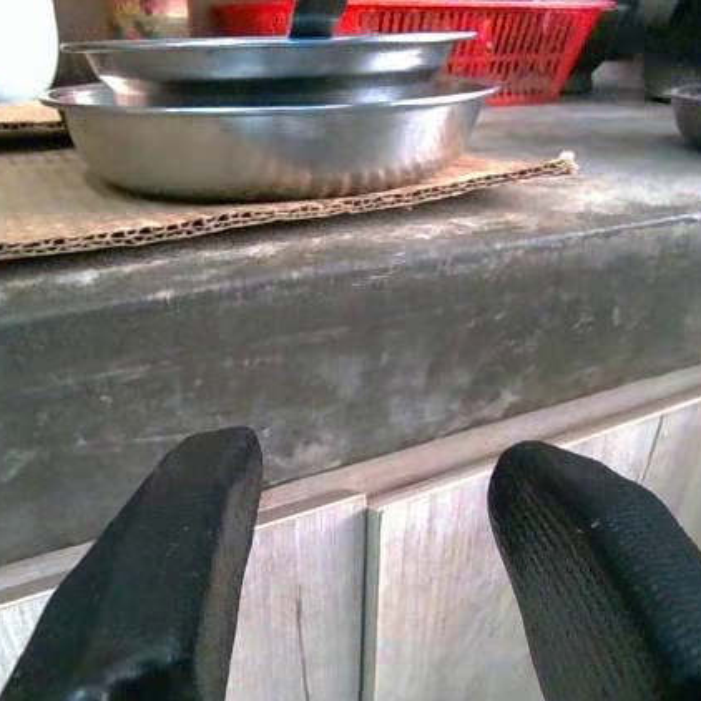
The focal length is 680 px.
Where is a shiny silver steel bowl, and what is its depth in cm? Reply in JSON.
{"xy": [256, 70], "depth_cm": 20.5}
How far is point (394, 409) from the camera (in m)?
0.234
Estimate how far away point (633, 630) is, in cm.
6.2
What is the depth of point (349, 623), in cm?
27.7
